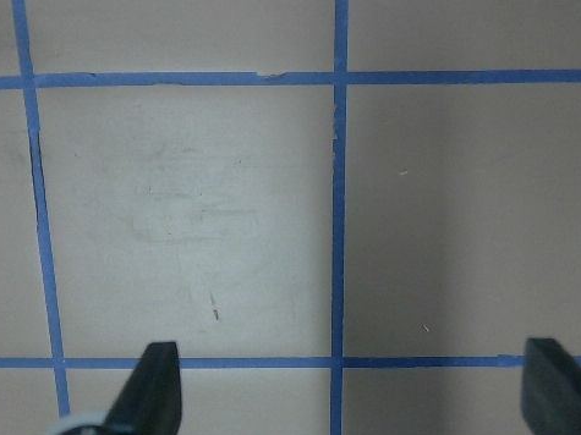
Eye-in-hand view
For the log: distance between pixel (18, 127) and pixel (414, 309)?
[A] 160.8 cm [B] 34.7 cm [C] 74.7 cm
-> B
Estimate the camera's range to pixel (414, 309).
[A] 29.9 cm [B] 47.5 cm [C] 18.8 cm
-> B
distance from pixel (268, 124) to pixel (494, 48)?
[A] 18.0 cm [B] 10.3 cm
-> A
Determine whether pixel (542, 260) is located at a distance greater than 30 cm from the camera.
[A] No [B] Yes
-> B
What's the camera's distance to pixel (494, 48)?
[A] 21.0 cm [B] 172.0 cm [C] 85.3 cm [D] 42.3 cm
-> D
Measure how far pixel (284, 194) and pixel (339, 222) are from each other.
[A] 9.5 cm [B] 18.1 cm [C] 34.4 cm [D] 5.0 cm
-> D
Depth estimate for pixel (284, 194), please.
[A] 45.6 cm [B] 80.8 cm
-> A
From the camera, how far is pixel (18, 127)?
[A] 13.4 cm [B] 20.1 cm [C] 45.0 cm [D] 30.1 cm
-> C
